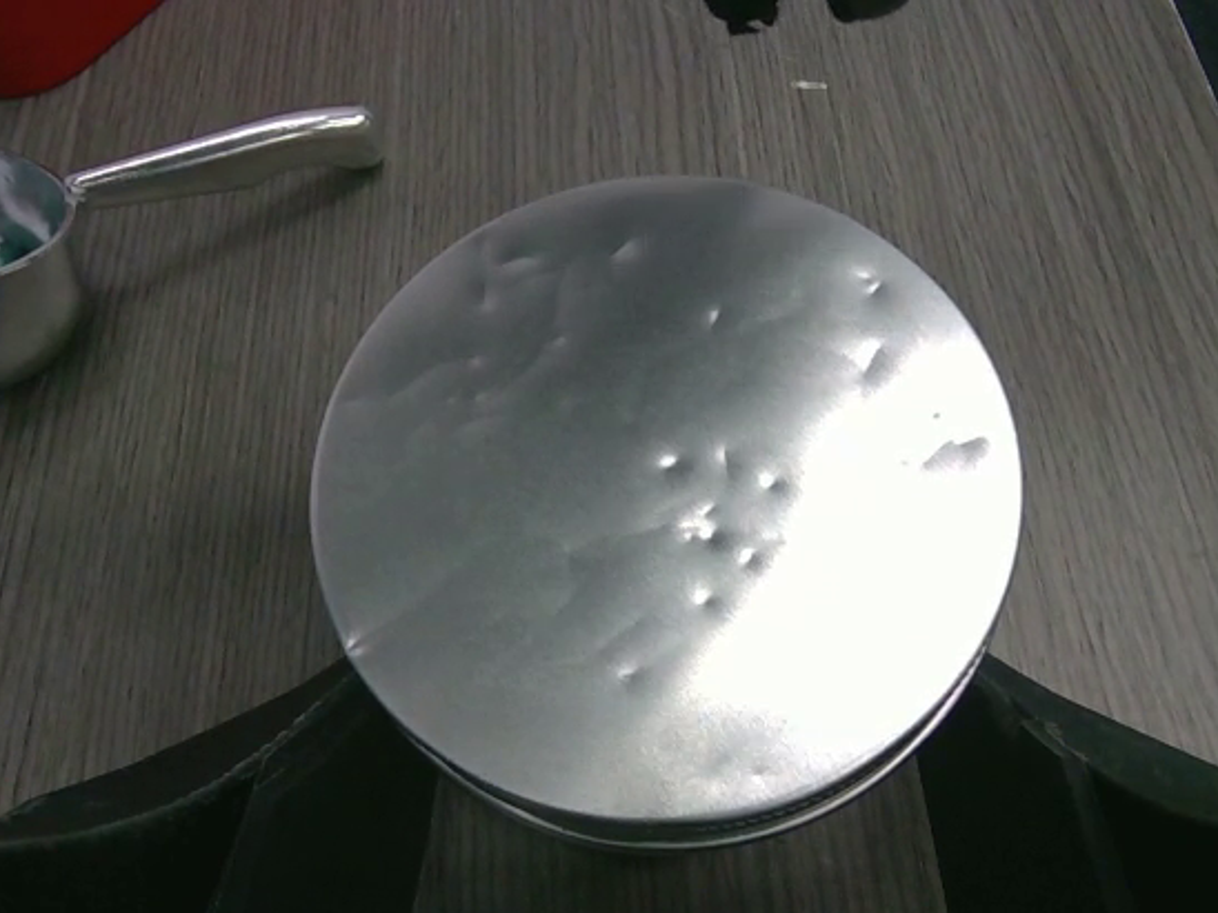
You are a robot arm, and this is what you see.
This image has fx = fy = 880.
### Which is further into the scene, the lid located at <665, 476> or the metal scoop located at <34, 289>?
the metal scoop

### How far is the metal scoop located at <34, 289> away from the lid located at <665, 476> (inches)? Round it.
6in

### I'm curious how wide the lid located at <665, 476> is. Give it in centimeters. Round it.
8cm

